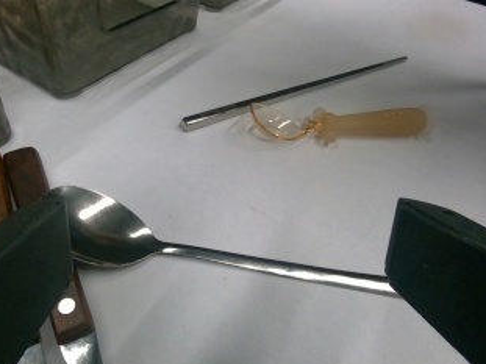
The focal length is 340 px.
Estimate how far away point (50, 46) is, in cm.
18.7
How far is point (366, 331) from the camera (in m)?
0.140
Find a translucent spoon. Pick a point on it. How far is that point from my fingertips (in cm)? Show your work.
Where the fingertips would meet: at (225, 210), depth: about 11.4 cm
Translucent spoon: at (400, 121), depth: about 22.3 cm
Ahead = object depth - fingertip depth = 22.3 - 11.4 = 10.9 cm
Right of the fingertips: about 12.5 cm
Down from the fingertips: about -5.2 cm
Straight-line distance = sqrt(ahead^2 + right^2 + down^2) = sqrt(10.9^2 + 12.5^2 + (-5.2)^2) = 17.4 cm
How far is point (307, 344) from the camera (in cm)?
13.4
